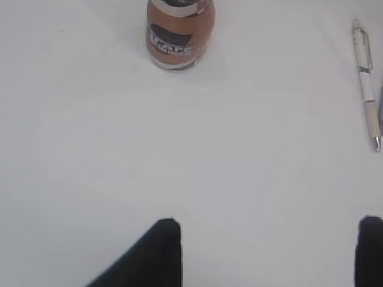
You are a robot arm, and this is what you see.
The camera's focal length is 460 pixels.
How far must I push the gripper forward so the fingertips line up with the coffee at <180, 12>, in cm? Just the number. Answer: 26.0
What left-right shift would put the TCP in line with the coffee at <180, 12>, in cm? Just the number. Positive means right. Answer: -6.5
